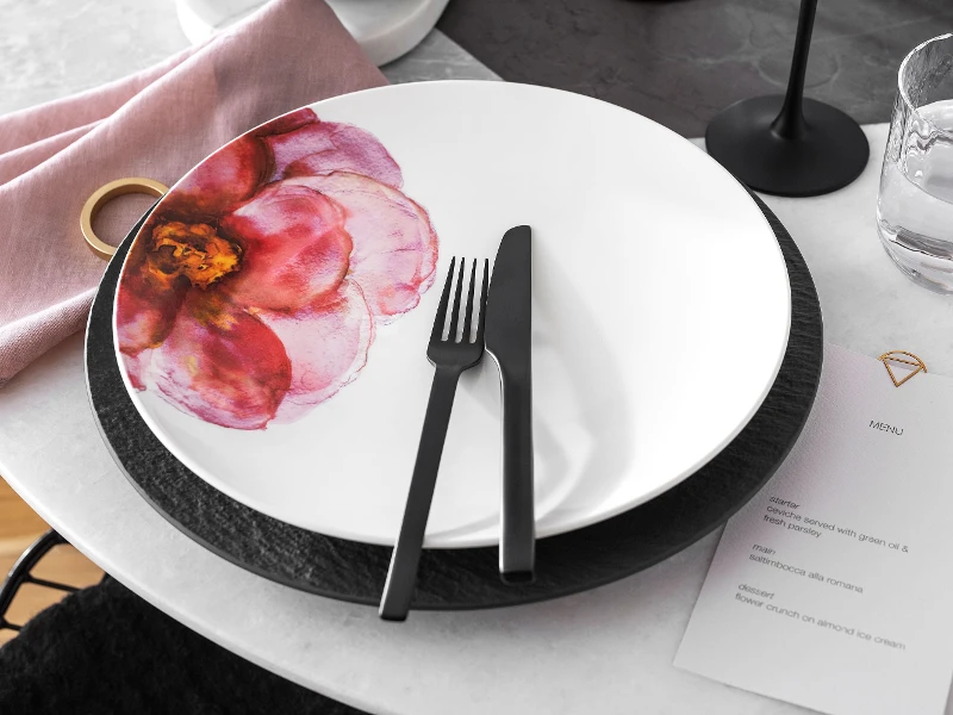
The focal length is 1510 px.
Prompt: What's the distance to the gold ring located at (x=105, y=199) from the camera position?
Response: Close to 30.2 inches.

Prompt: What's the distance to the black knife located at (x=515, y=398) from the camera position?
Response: Close to 24.0 inches.

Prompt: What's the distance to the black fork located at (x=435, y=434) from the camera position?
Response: Close to 23.3 inches.

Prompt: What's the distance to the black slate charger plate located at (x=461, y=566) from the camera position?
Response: Close to 23.4 inches.

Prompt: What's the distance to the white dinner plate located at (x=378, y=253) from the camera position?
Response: Close to 27.9 inches.

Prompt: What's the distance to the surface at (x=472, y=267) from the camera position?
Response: Close to 27.6 inches.

